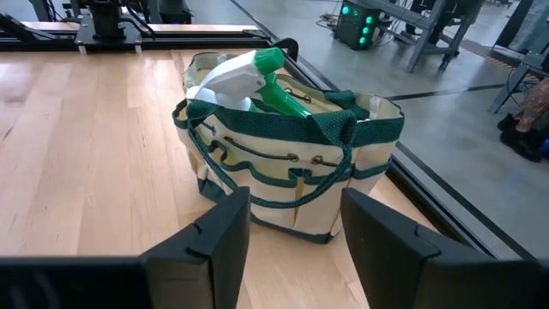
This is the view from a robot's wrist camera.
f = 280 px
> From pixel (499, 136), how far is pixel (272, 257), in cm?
roughly 268.2cm
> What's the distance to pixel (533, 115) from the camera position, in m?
roughly 2.036m
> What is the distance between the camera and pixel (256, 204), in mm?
roughly 279mm
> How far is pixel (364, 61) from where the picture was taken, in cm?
roughly 309.5cm
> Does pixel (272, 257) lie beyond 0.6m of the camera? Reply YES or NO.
NO
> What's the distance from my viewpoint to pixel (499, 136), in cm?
roughly 223.2cm
